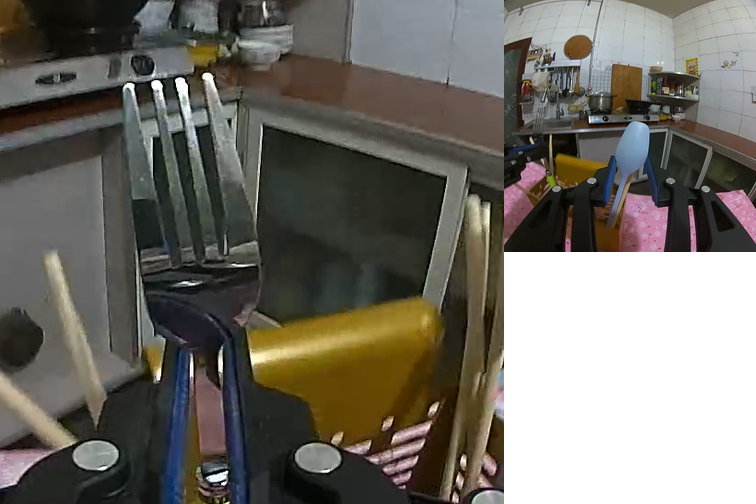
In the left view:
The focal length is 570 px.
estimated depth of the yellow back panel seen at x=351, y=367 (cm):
18.6
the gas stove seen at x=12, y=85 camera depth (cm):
89.8
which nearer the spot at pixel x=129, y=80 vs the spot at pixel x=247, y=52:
spot at pixel x=129, y=80
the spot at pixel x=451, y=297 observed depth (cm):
112.1
